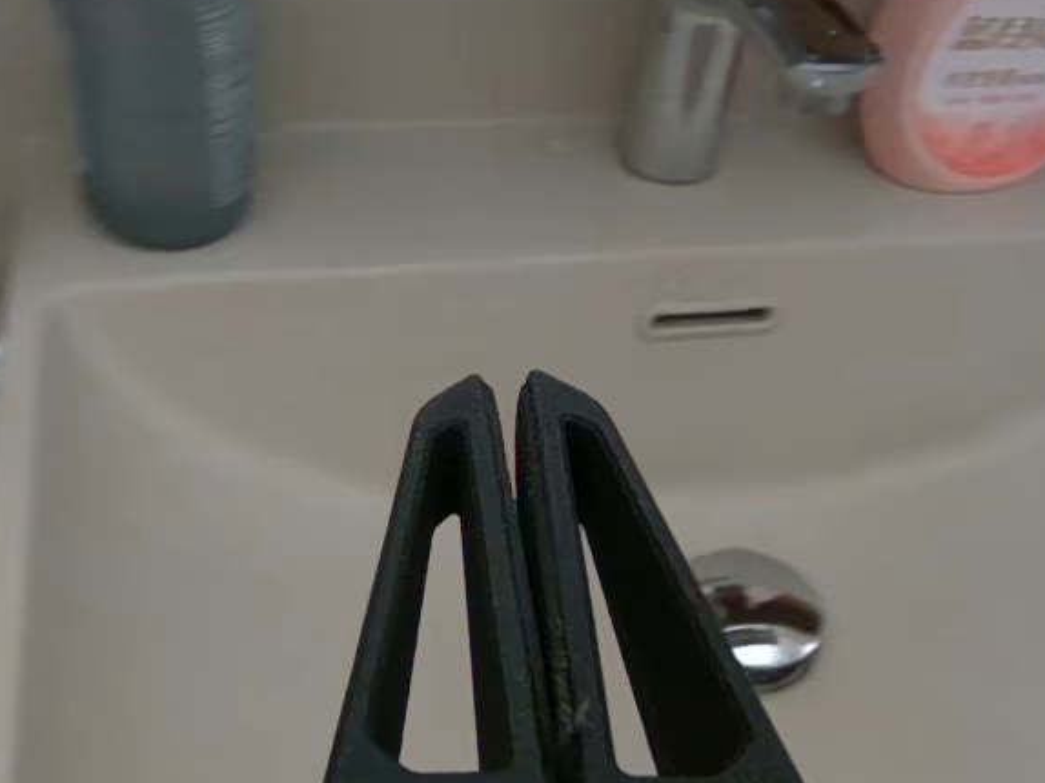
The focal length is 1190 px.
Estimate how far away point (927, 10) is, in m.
0.494
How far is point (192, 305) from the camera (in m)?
0.479
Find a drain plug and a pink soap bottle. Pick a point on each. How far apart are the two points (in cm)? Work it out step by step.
Drain plug: pixel (758, 592), depth ~ 51.2 cm
Pink soap bottle: pixel (1002, 19), depth ~ 48.8 cm
Gap across the image ~ 25.9 cm
Depth gap = 51.2 - 48.8 = 2.4 cm
Distance = sqrt(gap across the image**2 + depth gap**2) = sqrt(25.9**2 + 2.4**2) = 26.0 cm
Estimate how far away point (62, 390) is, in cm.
44.8
